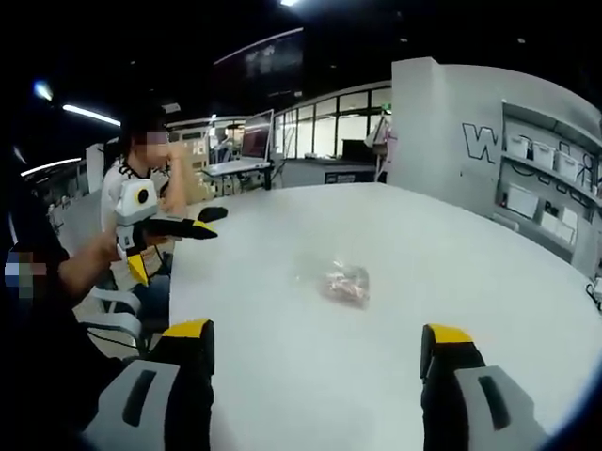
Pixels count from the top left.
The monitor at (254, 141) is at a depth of 870 mm.
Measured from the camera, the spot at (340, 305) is 265 mm away.
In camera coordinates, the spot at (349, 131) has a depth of 3901 mm.
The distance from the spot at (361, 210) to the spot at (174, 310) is 613 mm.
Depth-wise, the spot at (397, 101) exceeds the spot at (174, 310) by 2019 mm.
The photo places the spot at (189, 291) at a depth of 268 mm.
